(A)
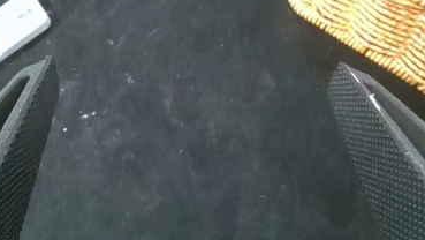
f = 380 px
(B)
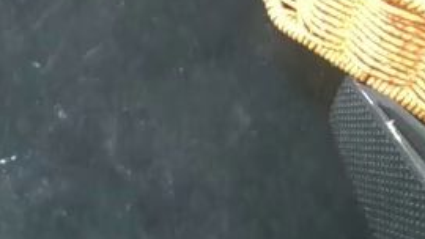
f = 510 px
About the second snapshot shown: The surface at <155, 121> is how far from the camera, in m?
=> about 0.251m
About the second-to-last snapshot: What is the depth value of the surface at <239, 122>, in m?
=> about 0.229m
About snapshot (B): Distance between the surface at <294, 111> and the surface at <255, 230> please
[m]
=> about 0.060m
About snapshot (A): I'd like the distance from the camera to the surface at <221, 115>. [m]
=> about 0.231m
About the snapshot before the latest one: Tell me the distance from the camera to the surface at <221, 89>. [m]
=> about 0.237m
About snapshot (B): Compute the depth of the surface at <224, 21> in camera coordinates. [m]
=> about 0.273m
